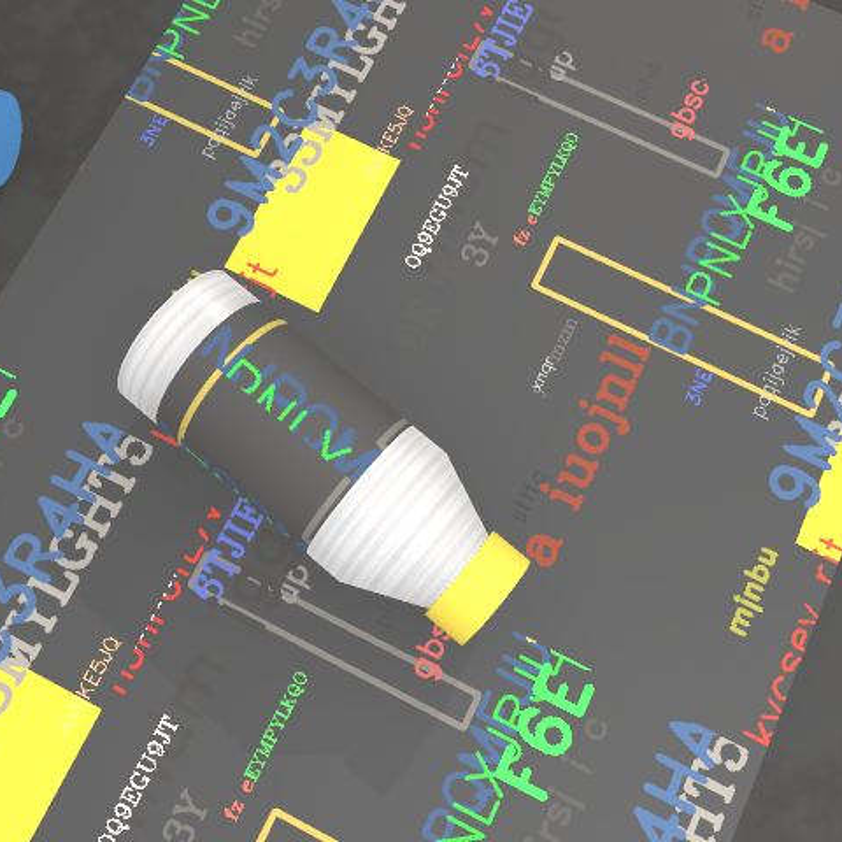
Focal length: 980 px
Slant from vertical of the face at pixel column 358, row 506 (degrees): 73
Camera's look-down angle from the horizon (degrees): 75
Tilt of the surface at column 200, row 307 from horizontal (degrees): 18
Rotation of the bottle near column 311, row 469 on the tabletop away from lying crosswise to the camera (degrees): 39
